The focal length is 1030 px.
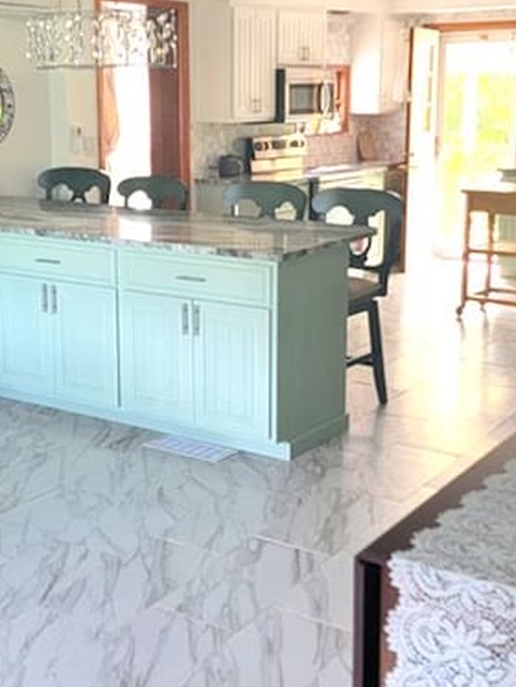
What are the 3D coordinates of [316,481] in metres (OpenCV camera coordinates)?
(0.23, 0.55, 4.14)

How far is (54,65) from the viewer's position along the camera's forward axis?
5437 mm

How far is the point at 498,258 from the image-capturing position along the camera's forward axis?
8.00m

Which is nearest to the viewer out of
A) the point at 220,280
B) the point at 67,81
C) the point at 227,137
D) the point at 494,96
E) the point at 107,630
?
the point at 107,630

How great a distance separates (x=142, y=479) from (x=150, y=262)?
97 centimetres

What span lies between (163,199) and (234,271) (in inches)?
83.4

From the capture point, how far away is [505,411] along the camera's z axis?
16.8 feet

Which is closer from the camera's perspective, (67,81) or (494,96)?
(67,81)

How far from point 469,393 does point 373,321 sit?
70 cm

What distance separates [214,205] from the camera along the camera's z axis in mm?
7552

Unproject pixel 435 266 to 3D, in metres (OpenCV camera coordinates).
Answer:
(1.61, -0.71, 9.36)

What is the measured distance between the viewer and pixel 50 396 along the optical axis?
4.99 m

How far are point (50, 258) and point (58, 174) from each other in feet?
5.27

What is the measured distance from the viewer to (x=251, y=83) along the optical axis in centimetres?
779

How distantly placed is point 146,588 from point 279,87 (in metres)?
5.67

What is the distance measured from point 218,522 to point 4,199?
3.06 m

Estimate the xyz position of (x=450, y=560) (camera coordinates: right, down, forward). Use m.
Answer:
(0.32, 0.36, 1.75)

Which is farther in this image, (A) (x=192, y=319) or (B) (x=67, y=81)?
(B) (x=67, y=81)

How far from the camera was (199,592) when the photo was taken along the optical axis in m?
3.20

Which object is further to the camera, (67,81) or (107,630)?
(67,81)

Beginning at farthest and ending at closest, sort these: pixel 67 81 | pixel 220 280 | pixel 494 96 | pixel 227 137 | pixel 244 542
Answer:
pixel 494 96
pixel 227 137
pixel 67 81
pixel 220 280
pixel 244 542

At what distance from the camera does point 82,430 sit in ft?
15.5

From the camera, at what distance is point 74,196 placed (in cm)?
622
